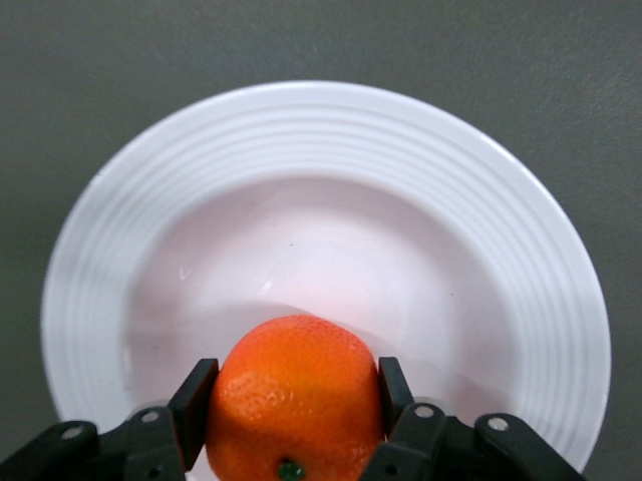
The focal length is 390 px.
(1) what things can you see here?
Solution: an orange citrus fruit, a white plate, black gripper fingers, a grey surface
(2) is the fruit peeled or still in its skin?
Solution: it's still in its skin.
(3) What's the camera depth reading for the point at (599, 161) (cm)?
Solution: 15.3
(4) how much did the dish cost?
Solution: i can't tell its price from a photo.
